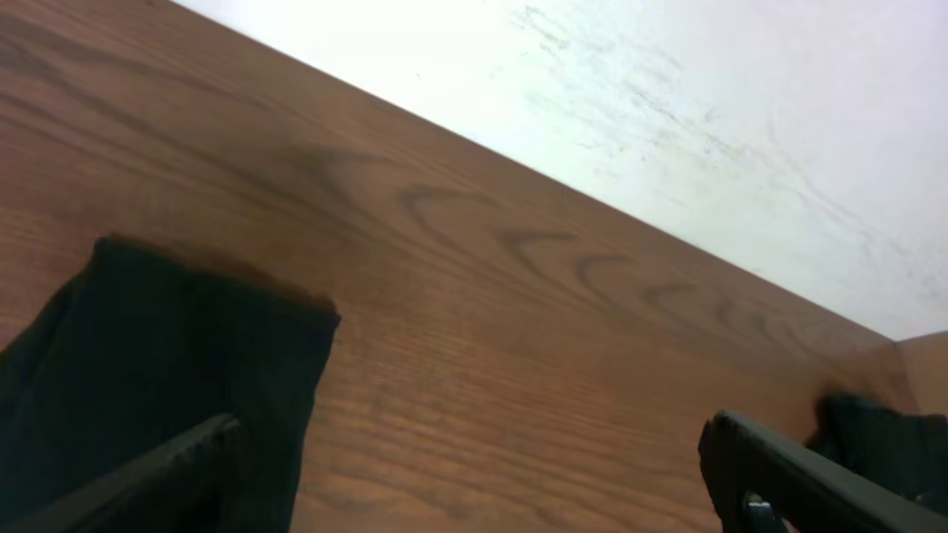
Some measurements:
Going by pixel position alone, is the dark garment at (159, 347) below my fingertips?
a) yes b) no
b)
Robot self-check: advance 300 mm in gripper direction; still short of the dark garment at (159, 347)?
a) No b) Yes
a)
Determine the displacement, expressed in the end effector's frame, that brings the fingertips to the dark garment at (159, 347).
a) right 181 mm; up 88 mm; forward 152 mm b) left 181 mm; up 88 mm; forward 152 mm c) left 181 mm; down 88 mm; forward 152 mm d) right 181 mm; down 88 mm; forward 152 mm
c)
